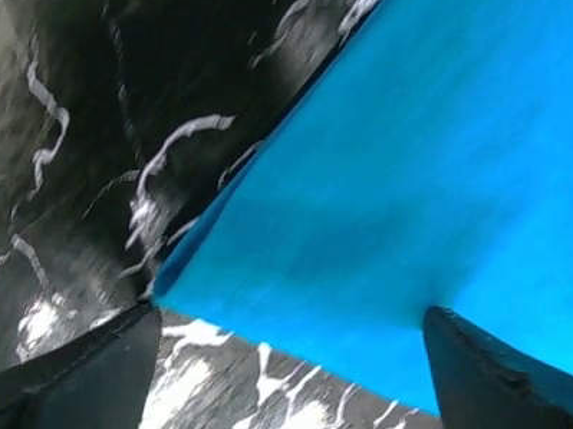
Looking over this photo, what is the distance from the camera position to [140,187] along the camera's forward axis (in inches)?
5.08

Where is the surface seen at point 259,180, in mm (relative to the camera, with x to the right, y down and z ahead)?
(-6, -8, 131)

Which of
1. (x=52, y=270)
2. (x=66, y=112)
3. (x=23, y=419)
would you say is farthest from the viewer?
(x=52, y=270)

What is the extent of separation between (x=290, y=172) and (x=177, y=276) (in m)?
0.04

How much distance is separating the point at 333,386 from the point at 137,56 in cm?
12.2

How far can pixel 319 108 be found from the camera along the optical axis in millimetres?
124

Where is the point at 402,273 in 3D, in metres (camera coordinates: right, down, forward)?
(0.031, 0.016, 0.150)

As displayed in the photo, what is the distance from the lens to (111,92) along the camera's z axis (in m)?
0.12

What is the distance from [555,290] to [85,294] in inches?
5.31

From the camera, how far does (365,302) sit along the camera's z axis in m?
0.15

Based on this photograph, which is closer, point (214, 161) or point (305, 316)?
point (214, 161)

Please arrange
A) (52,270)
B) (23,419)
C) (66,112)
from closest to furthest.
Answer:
(23,419) → (66,112) → (52,270)

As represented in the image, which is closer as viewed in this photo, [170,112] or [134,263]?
[170,112]

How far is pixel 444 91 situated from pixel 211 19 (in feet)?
0.17

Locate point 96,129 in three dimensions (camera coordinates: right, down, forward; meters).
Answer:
(-0.040, -0.018, 0.120)

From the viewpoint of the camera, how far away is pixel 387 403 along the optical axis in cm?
19.4

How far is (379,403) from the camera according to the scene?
0.19 m

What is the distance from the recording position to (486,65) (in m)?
0.12

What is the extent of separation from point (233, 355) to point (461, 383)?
0.07 m

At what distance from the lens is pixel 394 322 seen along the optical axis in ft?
0.52

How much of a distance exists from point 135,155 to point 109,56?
22 mm

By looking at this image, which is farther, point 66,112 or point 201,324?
point 201,324

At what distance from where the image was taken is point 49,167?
123 mm
